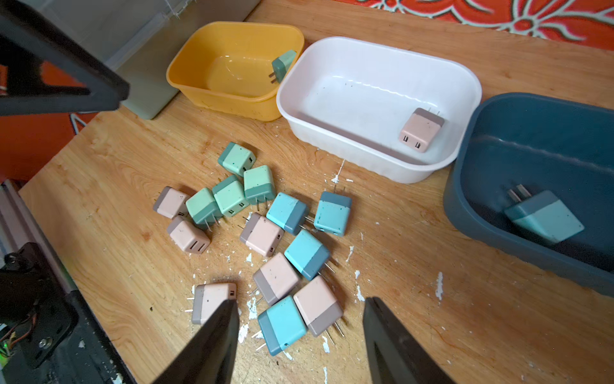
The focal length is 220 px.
Q: If I'm looking through this camera, how far away is pixel 184,205 (millimetres)? Format: JSON
A: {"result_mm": 334}
Q: If I'm looking through this camera, how far away is pixel 315,21 (millimetres)? Format: JSON
A: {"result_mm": 479}
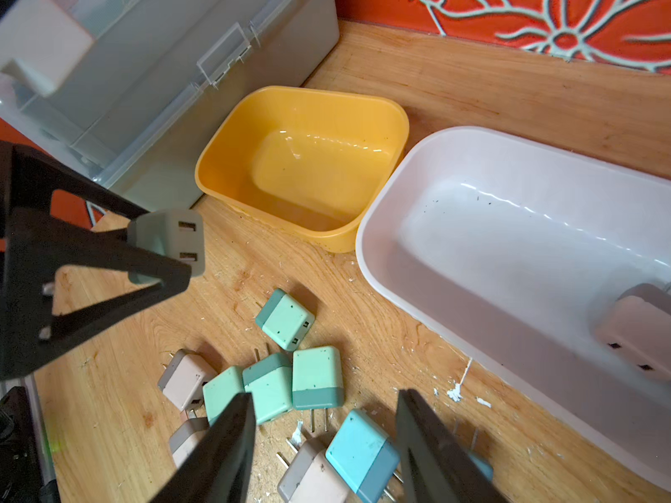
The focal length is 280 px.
Q: If I'm looking through this camera, how far away is pixel 448,51 (millimetres)? Format: JSON
A: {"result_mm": 398}
Q: If I'm looking through this camera, how far away is pixel 592,125 (millimetres)? Format: JSON
A: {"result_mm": 294}
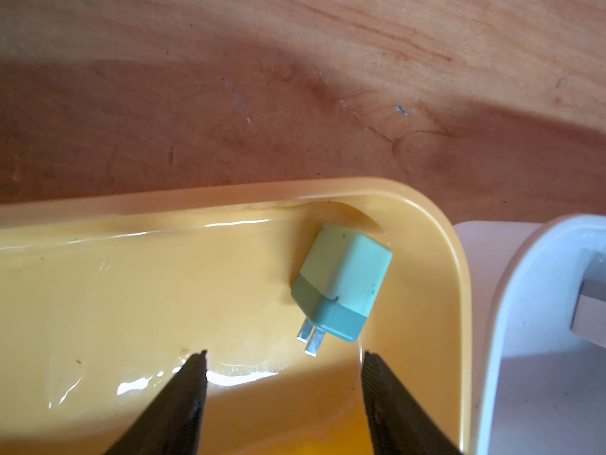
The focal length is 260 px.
Q: If I'm looking through this camera, how far away is pixel 443,180 (millimetres)? Format: JSON
A: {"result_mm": 184}
Q: If I'm looking through this camera, how far away is pixel 189,94 (millimetres)? Format: JSON
A: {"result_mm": 125}
